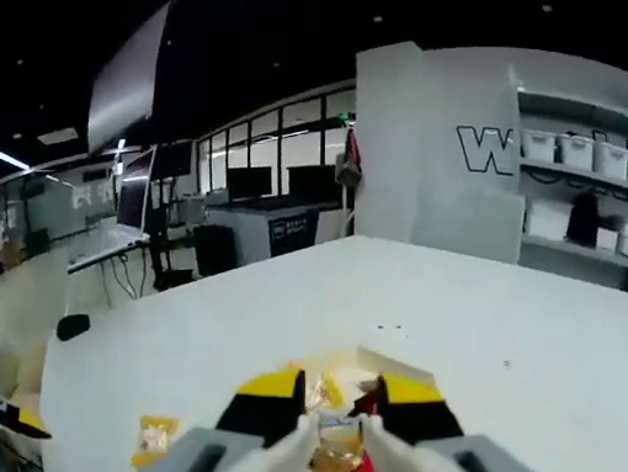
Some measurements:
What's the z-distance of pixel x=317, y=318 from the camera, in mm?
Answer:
466 mm
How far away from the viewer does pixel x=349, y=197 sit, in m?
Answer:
2.711 m
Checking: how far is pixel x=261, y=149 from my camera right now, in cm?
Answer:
456.4 cm
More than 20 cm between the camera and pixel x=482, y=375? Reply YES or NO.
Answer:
YES
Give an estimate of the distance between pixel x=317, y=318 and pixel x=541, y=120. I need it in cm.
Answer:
246.5 cm
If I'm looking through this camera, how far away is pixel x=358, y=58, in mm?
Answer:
2359 mm
